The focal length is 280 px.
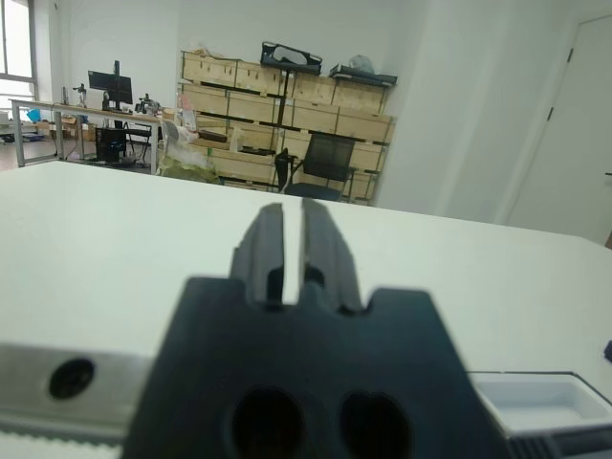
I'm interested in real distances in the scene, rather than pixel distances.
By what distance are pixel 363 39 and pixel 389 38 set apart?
241 millimetres

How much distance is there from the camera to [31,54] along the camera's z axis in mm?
3240

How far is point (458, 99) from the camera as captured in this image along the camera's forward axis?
7.391 ft

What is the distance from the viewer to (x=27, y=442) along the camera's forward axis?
12.2 cm

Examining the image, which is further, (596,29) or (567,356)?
(596,29)

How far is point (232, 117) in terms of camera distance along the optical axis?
265.7cm

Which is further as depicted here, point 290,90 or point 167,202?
point 290,90

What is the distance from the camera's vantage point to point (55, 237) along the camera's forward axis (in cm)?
31.5

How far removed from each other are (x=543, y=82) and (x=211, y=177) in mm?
2695

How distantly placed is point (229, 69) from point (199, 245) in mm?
2678

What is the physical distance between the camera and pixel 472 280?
0.380 m

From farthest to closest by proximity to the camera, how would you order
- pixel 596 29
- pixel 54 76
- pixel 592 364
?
pixel 54 76 > pixel 596 29 > pixel 592 364

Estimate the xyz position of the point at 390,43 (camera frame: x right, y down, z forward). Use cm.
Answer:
(95.8, -177.2, 265.6)

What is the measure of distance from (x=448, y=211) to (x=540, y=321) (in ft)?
8.118

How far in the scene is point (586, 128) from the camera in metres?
1.804

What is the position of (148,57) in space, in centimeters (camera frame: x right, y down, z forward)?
(-149.9, -184.7, 299.5)

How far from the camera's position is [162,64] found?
300.4 centimetres

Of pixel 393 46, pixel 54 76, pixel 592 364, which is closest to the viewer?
pixel 592 364

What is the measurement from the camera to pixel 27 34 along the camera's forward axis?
10.357ft

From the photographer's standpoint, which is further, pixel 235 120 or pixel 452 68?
pixel 235 120

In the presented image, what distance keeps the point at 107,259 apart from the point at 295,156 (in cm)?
226.4

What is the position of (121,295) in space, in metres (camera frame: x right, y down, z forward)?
(-0.143, 0.055, 0.242)

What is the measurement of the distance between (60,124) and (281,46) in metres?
2.506
